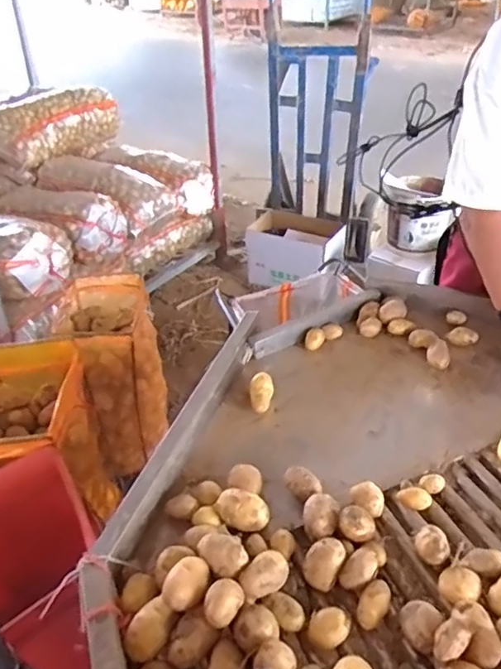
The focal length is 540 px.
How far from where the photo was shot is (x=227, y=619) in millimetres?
557

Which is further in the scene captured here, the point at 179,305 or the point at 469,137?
the point at 179,305

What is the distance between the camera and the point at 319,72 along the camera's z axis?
236.0 centimetres

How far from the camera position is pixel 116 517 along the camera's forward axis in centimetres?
67.1

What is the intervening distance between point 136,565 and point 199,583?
0.101 m

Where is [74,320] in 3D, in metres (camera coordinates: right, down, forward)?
(-0.485, -0.044, 1.524)

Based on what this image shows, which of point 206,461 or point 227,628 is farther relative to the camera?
point 206,461

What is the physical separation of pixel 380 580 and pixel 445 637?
9.4 cm

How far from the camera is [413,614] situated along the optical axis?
56.5 cm

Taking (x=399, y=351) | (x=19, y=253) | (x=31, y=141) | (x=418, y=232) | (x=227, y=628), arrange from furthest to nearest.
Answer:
(x=31, y=141), (x=418, y=232), (x=19, y=253), (x=399, y=351), (x=227, y=628)

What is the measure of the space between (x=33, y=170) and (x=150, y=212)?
27.39 inches

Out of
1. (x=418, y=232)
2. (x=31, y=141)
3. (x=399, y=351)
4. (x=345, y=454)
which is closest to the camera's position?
(x=345, y=454)

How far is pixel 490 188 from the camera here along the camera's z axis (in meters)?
0.863

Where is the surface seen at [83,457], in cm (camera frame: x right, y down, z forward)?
(-36.4, 26.4, 122.5)

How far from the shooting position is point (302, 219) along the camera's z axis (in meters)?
2.653

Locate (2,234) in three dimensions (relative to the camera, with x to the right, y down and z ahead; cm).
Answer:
(-89.9, -36.7, 199.0)

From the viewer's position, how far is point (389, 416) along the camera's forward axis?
876 mm

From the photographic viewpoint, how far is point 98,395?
57.37 inches

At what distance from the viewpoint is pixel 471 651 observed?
0.530 metres

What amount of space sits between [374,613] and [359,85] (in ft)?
7.257

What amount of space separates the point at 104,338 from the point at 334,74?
5.566ft

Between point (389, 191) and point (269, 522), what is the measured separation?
1.792 m
